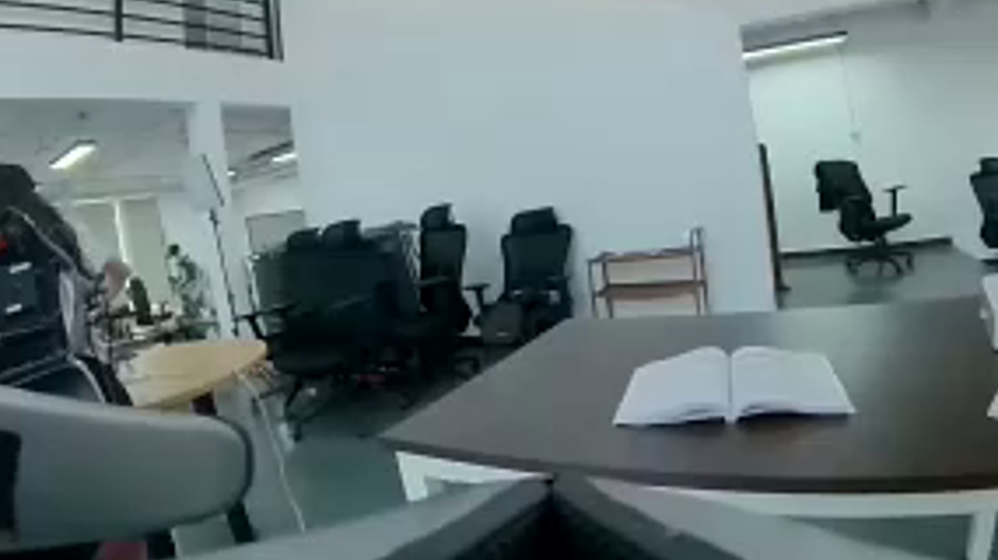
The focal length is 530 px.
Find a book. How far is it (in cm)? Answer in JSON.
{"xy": [758, 379], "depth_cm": 85.5}
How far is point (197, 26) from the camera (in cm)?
424.0
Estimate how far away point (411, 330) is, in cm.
324.9
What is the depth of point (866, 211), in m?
4.803
